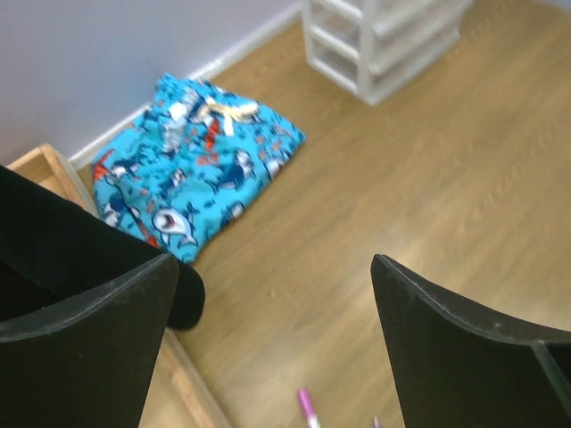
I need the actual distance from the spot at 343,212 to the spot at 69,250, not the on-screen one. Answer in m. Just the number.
0.368
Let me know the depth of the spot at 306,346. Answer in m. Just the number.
0.431
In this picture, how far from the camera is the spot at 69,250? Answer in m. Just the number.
0.206
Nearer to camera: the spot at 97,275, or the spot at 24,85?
spot at 97,275
